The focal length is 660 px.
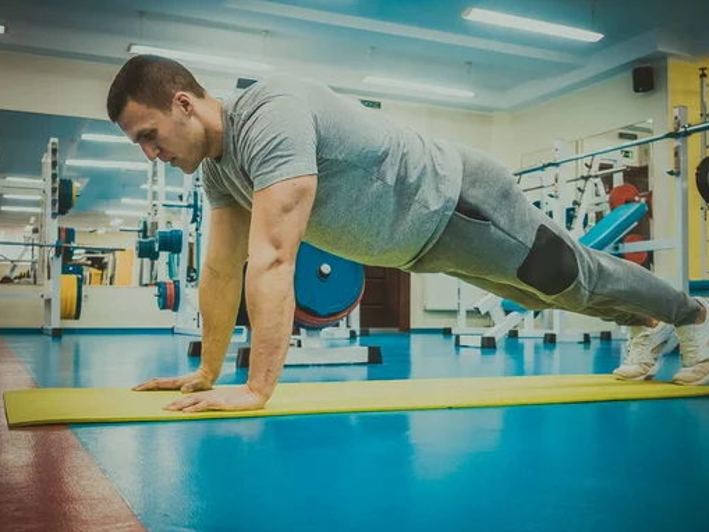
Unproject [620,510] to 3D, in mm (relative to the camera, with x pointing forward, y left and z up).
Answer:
(801, -325, -298)

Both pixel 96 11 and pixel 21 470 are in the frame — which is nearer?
pixel 21 470

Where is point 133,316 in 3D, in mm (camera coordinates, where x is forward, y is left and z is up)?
(7319, 2406, -553)

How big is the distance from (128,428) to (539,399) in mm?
1034

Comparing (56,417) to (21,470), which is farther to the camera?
(56,417)

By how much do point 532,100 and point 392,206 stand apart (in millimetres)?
7558

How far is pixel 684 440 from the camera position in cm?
124

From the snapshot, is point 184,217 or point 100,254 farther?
point 100,254

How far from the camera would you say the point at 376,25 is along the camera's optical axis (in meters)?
6.75

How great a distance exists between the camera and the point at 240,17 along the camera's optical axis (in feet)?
21.6

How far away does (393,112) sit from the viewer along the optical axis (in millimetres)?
8457

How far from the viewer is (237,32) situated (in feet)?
23.0

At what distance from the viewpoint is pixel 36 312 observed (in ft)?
22.6

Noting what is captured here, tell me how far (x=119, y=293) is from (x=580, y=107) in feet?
18.9

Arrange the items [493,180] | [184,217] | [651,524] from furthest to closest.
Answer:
[184,217] → [493,180] → [651,524]

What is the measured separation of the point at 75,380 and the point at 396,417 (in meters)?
1.30

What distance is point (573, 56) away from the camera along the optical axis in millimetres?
7469

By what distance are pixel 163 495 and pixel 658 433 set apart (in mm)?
962

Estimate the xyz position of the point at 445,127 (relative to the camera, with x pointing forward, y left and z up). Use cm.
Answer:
(870, -119, 182)

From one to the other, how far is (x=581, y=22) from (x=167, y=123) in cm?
637

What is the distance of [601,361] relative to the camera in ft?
11.5

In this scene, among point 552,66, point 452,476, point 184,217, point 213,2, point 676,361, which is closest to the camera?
point 452,476

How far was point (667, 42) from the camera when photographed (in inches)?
268
